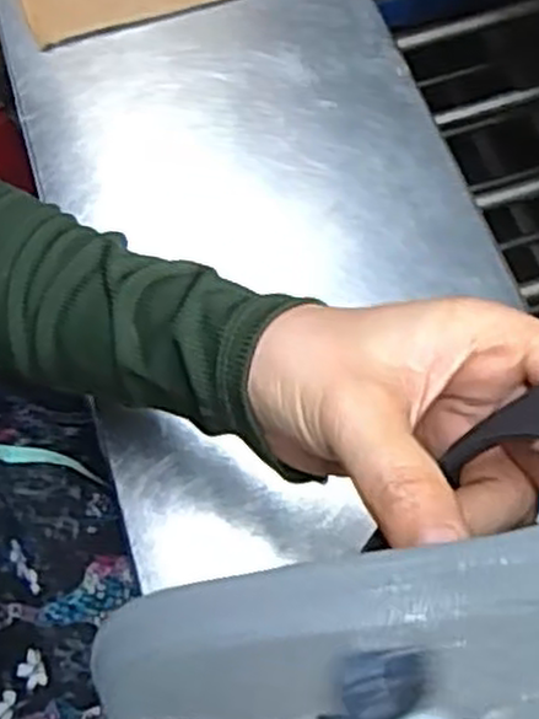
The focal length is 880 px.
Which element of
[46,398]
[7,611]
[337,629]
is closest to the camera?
[337,629]

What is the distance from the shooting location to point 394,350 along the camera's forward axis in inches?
10.15

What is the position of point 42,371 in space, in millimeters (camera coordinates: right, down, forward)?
(-95, 4, 362)

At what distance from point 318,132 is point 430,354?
0.294 metres

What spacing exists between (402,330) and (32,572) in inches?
10.44

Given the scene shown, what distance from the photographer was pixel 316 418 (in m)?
0.252

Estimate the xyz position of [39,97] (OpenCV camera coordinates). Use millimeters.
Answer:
(-142, -162, 521)

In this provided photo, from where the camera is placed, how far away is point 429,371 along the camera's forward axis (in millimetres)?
256

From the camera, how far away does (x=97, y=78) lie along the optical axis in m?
0.527

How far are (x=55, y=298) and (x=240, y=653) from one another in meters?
0.186

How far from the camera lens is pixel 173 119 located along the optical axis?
519mm

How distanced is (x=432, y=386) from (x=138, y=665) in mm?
110

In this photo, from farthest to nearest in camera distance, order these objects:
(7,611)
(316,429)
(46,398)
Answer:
1. (46,398)
2. (7,611)
3. (316,429)

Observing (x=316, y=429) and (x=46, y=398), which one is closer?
(x=316, y=429)

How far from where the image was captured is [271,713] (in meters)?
0.209

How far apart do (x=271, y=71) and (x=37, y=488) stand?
11.10 inches

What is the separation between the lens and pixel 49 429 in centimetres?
50.2

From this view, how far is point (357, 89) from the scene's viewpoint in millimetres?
530

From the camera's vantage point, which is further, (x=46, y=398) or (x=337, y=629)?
(x=46, y=398)

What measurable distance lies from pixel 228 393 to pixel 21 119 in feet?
1.030

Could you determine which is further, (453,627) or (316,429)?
(316,429)

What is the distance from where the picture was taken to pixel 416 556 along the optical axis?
0.195 metres

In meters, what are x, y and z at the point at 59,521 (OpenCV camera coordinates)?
(-0.110, 0.083, 0.466)
